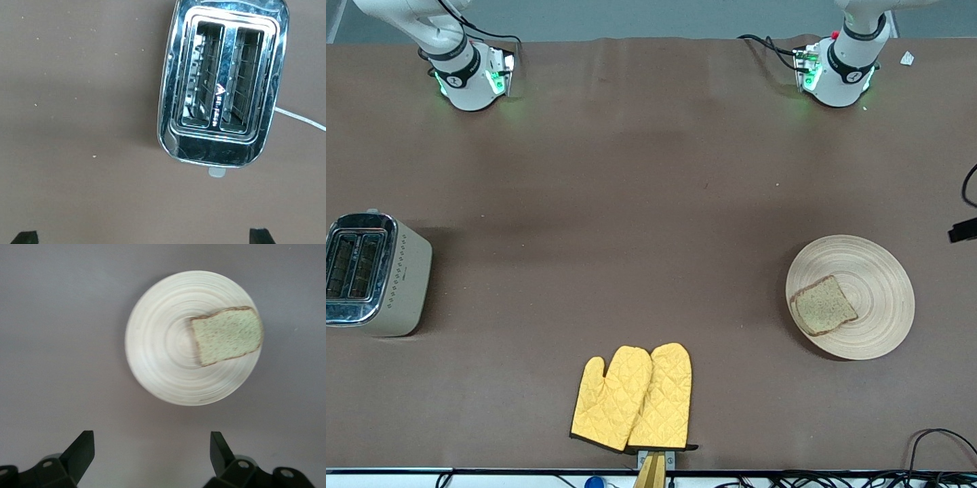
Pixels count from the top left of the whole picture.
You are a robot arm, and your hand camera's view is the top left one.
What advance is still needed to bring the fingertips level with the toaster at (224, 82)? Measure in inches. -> About 12.0 inches along the axis.
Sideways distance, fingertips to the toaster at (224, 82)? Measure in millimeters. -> From here, 86 millimeters to the right.
